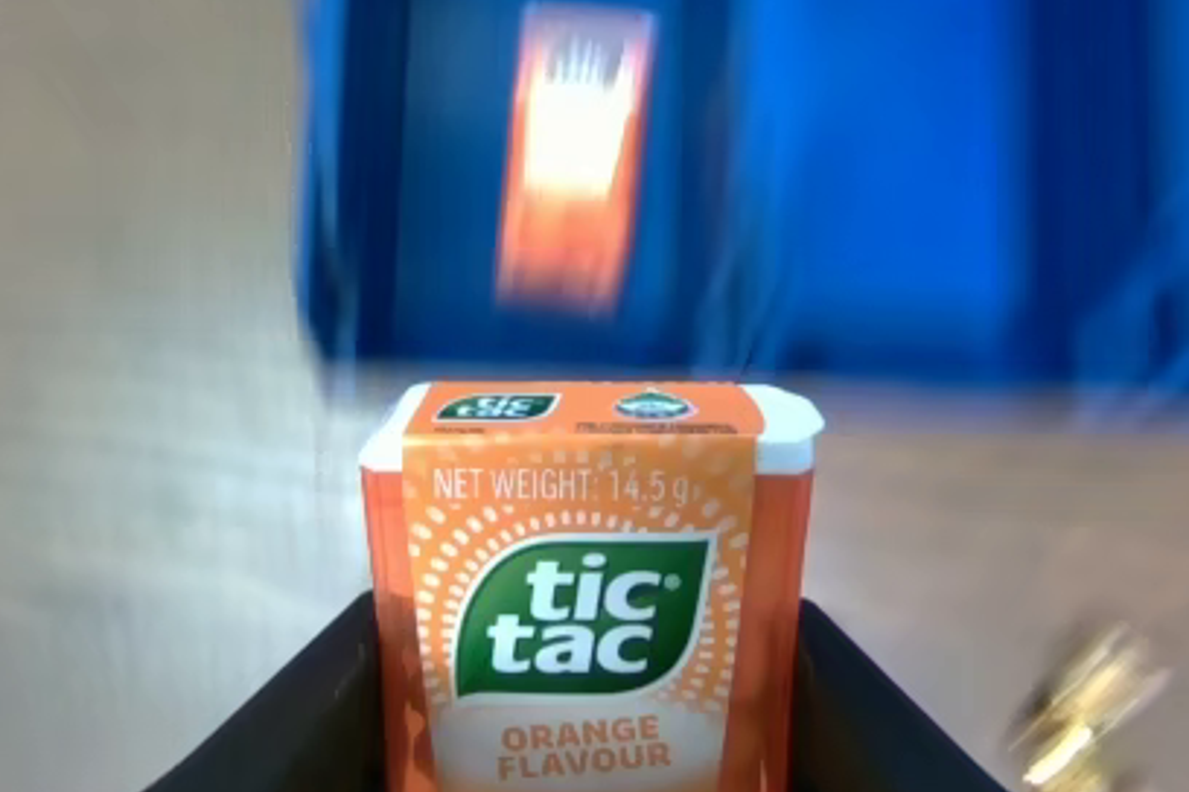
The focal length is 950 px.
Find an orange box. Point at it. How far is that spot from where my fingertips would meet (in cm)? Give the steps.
Where the fingertips would meet: pixel (570, 657), depth ≈ 9.6 cm
Orange box: pixel (584, 505), depth ≈ 7.6 cm
Ahead = object depth − fingertip depth = 7.6 − 9.6 = -2.0 cm
Right of the fingertips ≈ 0.1 cm
Down from the fingertips ≈ -2.0 cm
Distance = √(ahead² + right² + down²) = √((-2.0)² + 0.1² + (-2.0)²) = 2.8 cm
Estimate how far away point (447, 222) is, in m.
0.261
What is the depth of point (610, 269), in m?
0.260
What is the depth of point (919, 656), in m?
0.262
